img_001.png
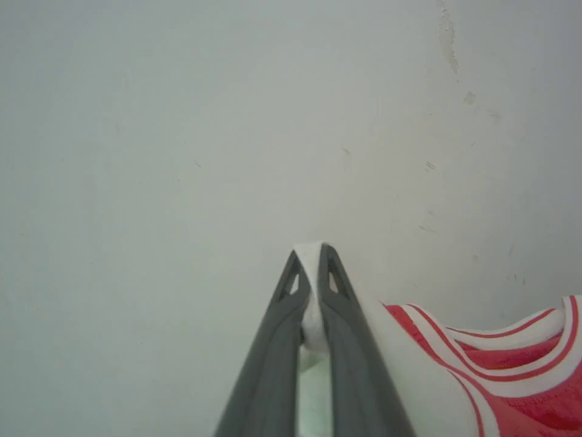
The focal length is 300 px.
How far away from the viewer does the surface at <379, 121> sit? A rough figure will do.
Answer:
The surface at <379, 121> sits about 38 cm away.
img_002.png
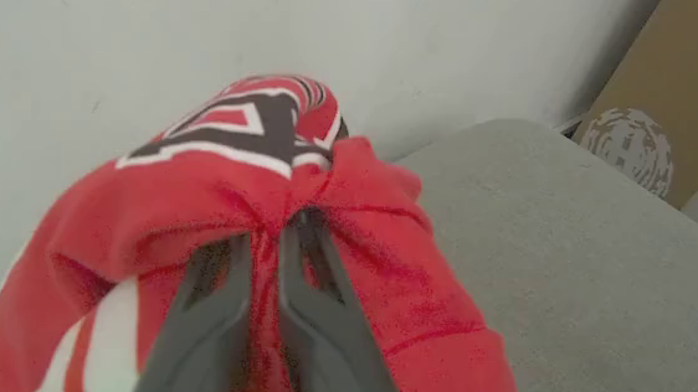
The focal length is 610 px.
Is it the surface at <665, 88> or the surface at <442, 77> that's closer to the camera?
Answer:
The surface at <442, 77> is closer.
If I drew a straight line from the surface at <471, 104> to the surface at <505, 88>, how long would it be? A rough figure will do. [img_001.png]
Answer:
Somewhere around 5 cm.
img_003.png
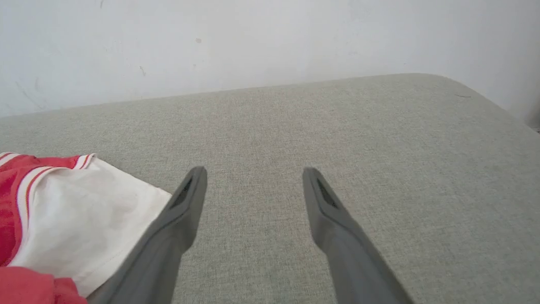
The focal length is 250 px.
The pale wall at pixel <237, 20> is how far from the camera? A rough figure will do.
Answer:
Roughly 46 cm from the viewpoint.
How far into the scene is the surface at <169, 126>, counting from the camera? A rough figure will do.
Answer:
Roughly 31 cm.
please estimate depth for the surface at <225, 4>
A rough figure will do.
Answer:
I'd estimate 43 cm.
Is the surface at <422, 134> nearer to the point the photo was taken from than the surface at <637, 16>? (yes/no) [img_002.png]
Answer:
Yes
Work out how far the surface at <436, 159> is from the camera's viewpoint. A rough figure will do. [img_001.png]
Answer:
Approximately 39 cm.
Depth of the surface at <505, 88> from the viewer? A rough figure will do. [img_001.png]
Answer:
The depth is 36 cm.
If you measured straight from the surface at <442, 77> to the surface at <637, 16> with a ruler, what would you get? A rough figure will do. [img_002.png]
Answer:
About 46 cm.
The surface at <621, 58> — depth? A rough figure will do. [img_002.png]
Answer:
Close to 113 cm.
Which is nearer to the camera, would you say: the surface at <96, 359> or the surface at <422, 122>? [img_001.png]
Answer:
That would be the surface at <422, 122>.
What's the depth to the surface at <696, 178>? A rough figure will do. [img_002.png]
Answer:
I'd estimate 121 cm.
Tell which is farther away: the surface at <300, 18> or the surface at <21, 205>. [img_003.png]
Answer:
The surface at <300, 18> is deeper.
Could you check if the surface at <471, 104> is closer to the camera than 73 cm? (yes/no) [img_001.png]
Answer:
Yes
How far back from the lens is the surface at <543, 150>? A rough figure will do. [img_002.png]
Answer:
The surface at <543, 150> sits about 83 cm away.
